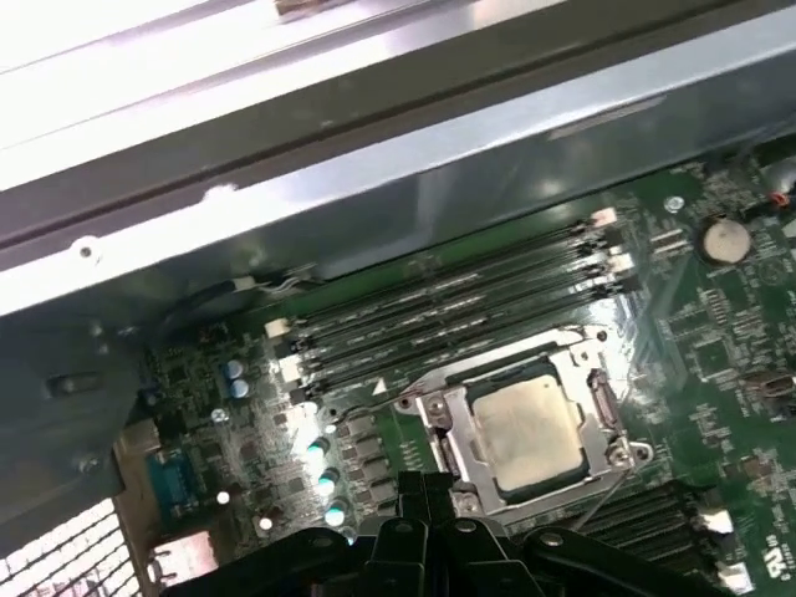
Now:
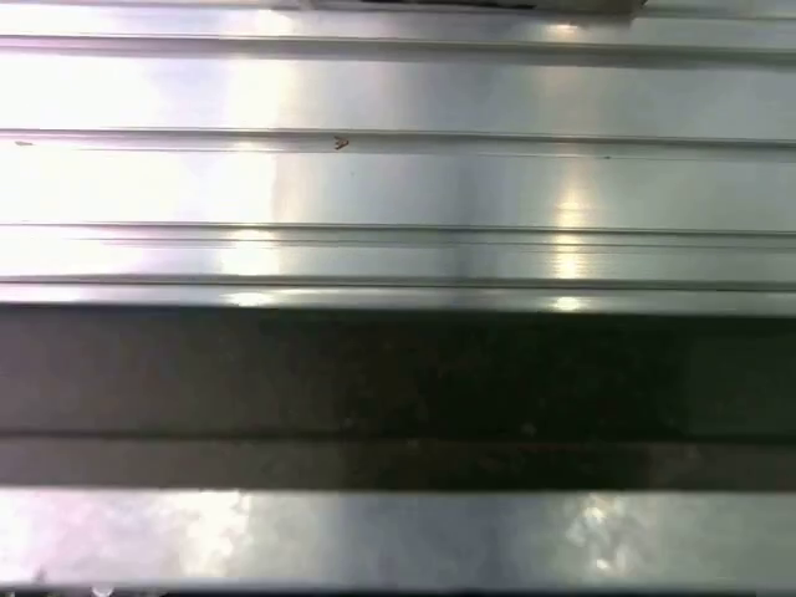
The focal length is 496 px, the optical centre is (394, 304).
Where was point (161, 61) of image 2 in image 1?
[215, 94]
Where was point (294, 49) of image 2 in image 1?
[312, 48]
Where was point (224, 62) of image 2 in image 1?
[263, 77]
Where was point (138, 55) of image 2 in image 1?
[196, 95]
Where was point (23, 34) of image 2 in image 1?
[106, 112]
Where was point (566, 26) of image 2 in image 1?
out of view
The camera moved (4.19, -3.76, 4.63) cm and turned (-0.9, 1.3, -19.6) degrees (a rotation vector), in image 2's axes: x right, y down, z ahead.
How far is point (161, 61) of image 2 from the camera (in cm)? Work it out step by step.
In image 1: (215, 94)
Lens distortion: small
Without the rotation = (215, 94) rotated by (0.9, -1.3, 19.6) degrees = (285, 33)
Shift in x = 285 - 161 = 124 px
Pixels from centre = 285 - 394 = -109 px
Depth = (focal length * move right - pixels from centre * move ahead) / shift = (496 * 4.19 - (-109) * 4.63) / 124 = (2078.24 - (-504.67)) / 124 = 2582.91 / 124 = 20.8 cm
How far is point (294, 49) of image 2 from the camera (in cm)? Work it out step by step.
In image 1: (312, 48)
Lens distortion: small
Without the rotation = (312, 48) rotated by (0.9, -1.3, 19.6) degrees = (393, 23)
Shift in x = 393 - 294 = 99 px
Pixels from centre = 393 - 394 = -1 px
Depth = (focal length * move right - pixels from centre * move ahead) / shift = (496 * 4.19 - (-1) * 4.63) / 99 = (2078.24 - (-4.63)) / 99 = 2082.87 / 99 = 21.0 cm
